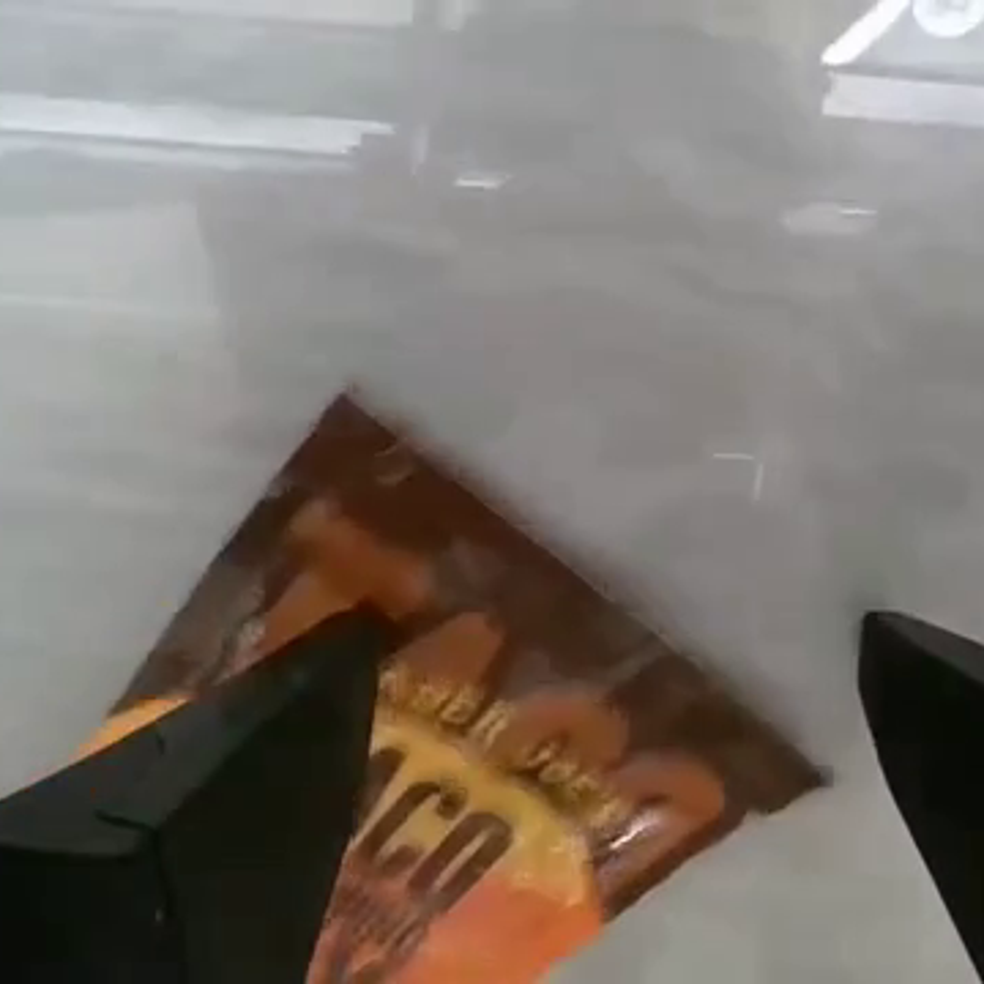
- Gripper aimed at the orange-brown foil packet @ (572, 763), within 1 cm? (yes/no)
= No
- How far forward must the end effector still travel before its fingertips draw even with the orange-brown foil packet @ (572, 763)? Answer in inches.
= 0.3
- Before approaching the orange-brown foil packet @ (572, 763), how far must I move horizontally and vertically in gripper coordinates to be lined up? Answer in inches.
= left 0.2, down 1.0
